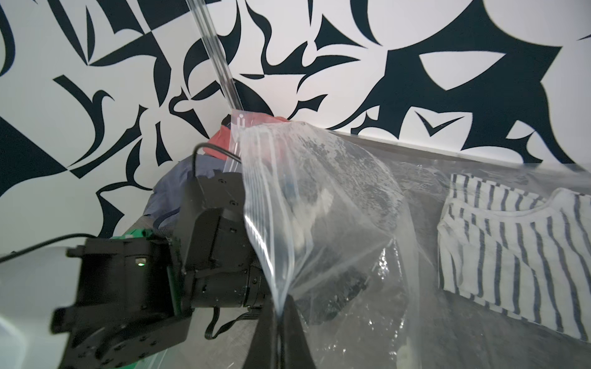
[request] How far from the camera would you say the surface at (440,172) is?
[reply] 16.6 in.
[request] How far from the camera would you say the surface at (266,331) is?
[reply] 2.8 in.
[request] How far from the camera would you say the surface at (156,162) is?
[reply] 22.4 in.
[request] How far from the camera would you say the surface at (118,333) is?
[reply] 4.8 in.
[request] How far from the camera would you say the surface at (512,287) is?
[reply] 11.3 in.
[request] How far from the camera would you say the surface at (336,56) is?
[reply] 18.3 in.
